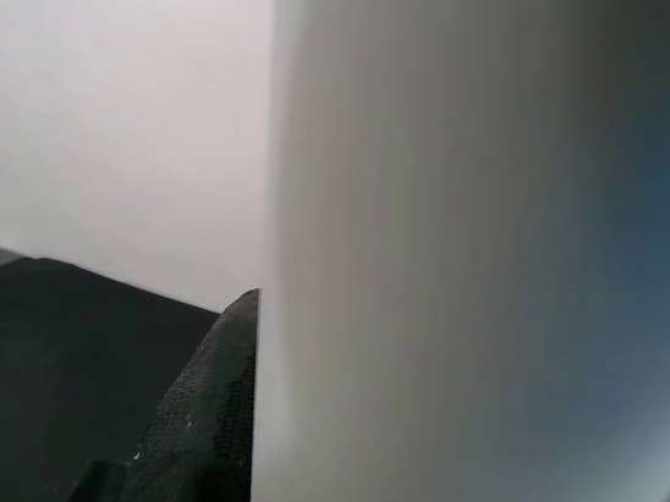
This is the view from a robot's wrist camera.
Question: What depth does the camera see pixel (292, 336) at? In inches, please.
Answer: That's 4 in.

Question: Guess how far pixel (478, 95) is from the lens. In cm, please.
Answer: It's about 12 cm away.

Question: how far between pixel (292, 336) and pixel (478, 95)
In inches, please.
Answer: Best guess: 3 in.

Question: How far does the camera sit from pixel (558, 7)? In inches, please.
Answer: Close to 4 in.

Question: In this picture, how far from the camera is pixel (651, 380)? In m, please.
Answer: The camera is 0.11 m from pixel (651, 380).

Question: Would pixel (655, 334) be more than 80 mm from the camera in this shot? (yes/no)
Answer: Yes.

